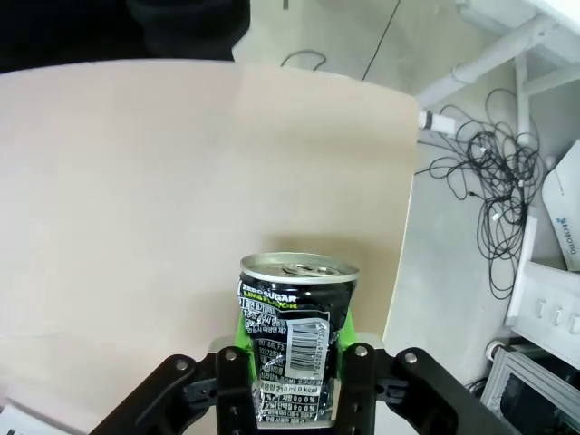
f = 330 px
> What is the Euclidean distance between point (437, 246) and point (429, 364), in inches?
Approximately 41.9 in
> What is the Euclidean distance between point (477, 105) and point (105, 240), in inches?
Approximately 49.4 in
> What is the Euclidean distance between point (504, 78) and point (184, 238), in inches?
Approximately 54.3 in
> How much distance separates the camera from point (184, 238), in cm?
Approximately 18.1 cm
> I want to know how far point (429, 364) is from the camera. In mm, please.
Approximately 92 mm
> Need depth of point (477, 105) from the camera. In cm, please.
Approximately 101.9 cm
